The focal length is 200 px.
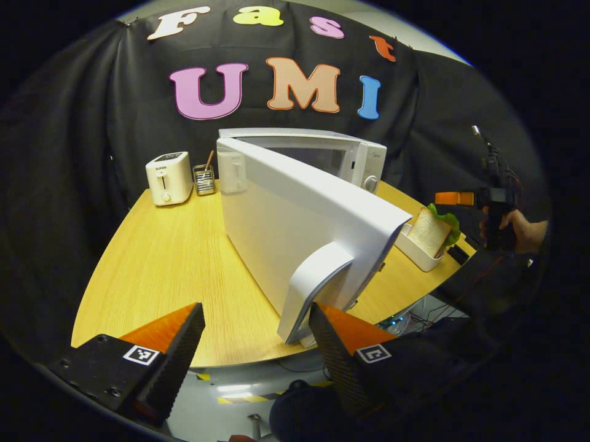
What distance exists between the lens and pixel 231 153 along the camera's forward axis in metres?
0.259

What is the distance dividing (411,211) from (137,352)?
79.1 centimetres

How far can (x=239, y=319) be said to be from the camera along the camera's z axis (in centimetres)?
25.7

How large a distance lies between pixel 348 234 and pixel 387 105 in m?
1.096

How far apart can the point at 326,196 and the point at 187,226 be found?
0.434 m

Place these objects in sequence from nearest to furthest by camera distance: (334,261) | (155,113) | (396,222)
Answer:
1. (396,222)
2. (334,261)
3. (155,113)

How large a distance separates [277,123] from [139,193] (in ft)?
2.208

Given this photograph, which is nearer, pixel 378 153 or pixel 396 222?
pixel 396 222

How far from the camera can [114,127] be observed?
433mm

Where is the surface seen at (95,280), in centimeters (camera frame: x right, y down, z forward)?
(-39.9, 14.2, 22.5)

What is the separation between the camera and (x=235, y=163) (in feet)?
0.836

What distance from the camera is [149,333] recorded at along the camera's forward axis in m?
0.071

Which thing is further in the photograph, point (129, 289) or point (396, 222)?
point (129, 289)

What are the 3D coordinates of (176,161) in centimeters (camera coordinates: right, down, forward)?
(-33.9, -20.5, 47.6)

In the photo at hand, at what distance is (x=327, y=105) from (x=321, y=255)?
2.815ft

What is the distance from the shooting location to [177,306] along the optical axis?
0.814ft

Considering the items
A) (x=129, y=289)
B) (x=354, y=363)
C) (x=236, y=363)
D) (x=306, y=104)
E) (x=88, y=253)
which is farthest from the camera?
(x=306, y=104)

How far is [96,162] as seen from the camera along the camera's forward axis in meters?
0.406

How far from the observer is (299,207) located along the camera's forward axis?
16.0cm

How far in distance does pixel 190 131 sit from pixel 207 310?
720 millimetres

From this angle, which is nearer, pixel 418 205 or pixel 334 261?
pixel 334 261

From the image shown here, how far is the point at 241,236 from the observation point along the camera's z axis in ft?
1.052

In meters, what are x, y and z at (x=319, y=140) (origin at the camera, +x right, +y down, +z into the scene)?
(0.058, -0.191, 0.384)
